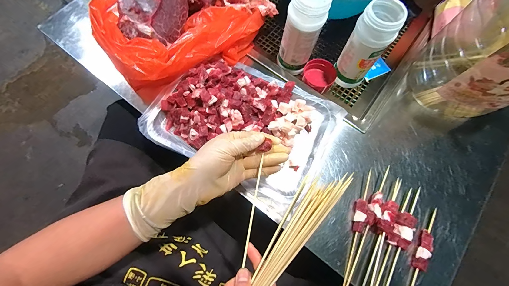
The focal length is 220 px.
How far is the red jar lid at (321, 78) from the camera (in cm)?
46.0
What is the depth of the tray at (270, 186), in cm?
38.6
